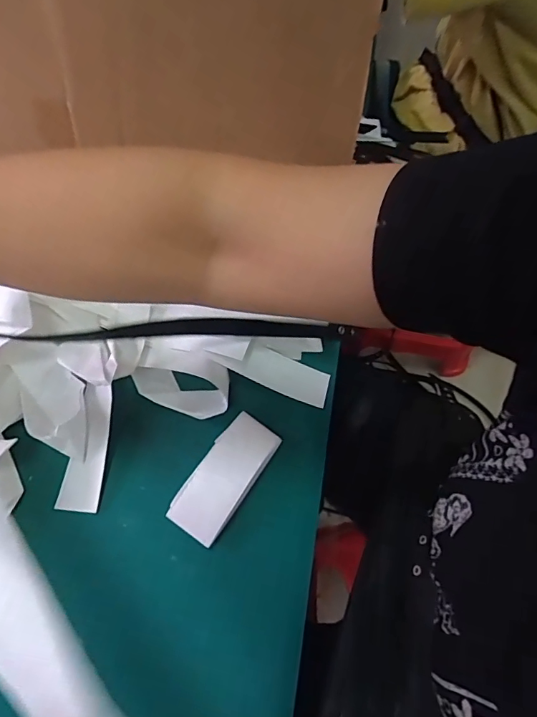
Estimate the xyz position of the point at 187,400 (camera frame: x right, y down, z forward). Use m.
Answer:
(-0.081, 0.042, 0.452)

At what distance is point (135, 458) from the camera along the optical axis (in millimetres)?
429

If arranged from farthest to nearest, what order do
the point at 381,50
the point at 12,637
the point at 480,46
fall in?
the point at 381,50, the point at 480,46, the point at 12,637

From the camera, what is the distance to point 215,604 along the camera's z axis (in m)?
0.39

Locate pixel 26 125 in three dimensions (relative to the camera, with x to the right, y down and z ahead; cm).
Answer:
(-23.9, -22.9, 44.2)

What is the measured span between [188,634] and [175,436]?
16.6 cm

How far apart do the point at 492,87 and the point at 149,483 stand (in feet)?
2.54

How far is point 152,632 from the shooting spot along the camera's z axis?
360 mm

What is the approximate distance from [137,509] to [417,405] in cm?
36.3

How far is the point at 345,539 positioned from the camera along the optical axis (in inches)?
32.00

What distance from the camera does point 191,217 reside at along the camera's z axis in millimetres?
221

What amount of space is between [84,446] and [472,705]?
0.34 meters

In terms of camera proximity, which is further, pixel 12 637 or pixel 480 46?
pixel 480 46

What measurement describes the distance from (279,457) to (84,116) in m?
0.38

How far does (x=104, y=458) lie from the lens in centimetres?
42.1

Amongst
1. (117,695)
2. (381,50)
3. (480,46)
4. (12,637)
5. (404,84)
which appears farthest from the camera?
(381,50)

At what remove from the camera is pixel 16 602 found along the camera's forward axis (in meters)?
0.22

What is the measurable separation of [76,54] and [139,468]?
0.37 meters

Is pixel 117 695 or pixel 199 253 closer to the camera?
pixel 199 253

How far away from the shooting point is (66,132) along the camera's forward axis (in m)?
0.45

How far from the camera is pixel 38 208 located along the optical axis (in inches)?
8.59

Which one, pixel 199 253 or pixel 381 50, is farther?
pixel 381 50

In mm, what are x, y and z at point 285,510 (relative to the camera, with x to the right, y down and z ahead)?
(15, 141, 428)
